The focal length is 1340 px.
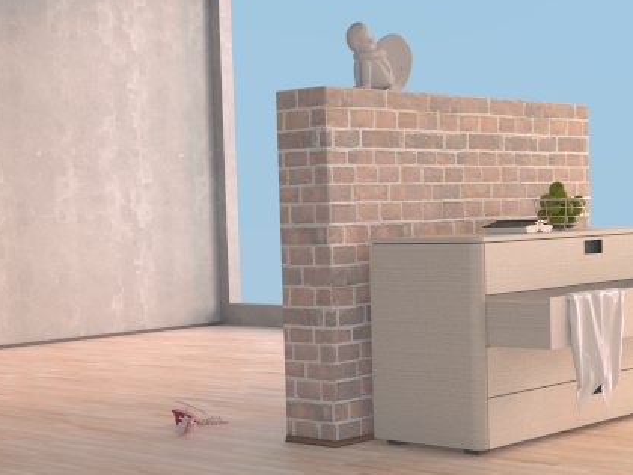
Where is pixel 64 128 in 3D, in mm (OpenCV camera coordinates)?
(-1436, -613, 7671)

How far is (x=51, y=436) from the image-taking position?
14.1ft

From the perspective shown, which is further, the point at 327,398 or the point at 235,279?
the point at 235,279

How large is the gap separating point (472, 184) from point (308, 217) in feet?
2.33

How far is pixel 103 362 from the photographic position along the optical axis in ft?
21.2

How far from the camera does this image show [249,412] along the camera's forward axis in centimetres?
468

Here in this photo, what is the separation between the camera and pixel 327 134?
390cm

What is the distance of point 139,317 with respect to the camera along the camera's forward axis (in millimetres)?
8040

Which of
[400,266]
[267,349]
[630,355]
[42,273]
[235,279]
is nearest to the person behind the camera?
[400,266]

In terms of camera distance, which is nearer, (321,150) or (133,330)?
(321,150)

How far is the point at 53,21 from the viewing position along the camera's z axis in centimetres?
763

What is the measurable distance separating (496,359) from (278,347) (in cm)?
329

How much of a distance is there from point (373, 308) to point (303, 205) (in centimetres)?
37

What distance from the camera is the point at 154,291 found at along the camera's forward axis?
8.13 m

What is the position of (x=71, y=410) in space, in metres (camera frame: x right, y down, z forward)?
(-0.89, 0.63, 4.85)

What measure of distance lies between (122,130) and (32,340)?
4.52 ft

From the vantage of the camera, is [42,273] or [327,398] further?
[42,273]

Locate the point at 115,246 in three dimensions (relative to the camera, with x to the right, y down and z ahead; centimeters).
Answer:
(-119, 6, 792)

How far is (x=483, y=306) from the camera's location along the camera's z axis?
3689 mm

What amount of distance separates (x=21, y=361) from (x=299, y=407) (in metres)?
3.00

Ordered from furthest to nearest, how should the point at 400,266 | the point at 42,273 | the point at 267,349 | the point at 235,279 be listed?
1. the point at 235,279
2. the point at 42,273
3. the point at 267,349
4. the point at 400,266

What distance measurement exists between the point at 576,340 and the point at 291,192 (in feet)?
3.17

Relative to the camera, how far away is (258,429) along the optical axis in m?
4.31
